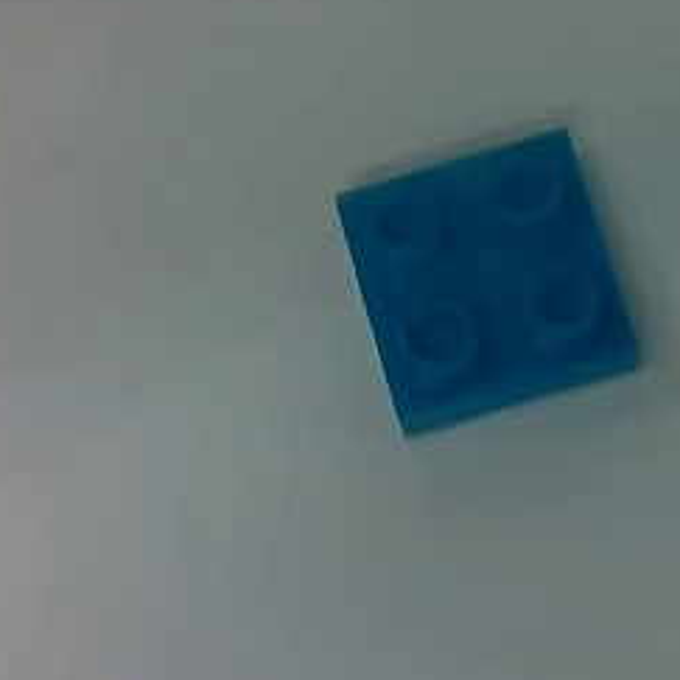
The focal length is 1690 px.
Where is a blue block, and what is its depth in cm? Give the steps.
Location: (491, 289)
Opposite edges: (451, 160), (524, 401)
Span in the image = sqrt((524 - 451)^2 + (401 - 160)^2) = 252 px
True span: about 3.3 cm
Distance from the camera = focal length * true span / span in the image = 1690 * 3.3 / 252 = 22.1 cm
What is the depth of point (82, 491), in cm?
21.6
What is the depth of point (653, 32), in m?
0.23
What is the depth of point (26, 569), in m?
0.21
